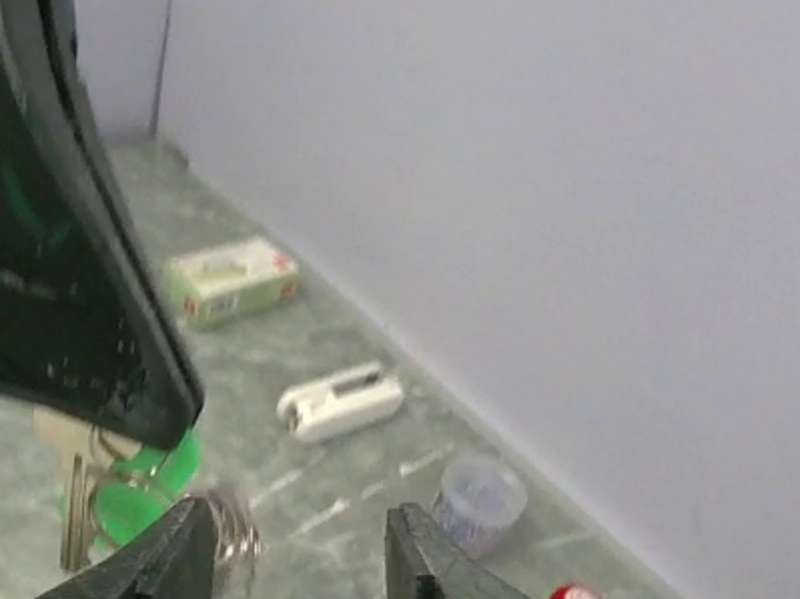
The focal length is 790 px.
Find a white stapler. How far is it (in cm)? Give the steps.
Pixel: (321, 409)
Edge pixels: (330, 374), (350, 431)
Span in pixels = √((350 - 330)² + (431 - 374)²) = 60 px
Real span ≈ 4.7 cm
Depth = focal length × real span / span in pixels = 790 × 4.7 / 60 = 61.9 cm
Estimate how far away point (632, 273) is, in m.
0.56
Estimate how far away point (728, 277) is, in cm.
51.3
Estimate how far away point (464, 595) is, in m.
0.09
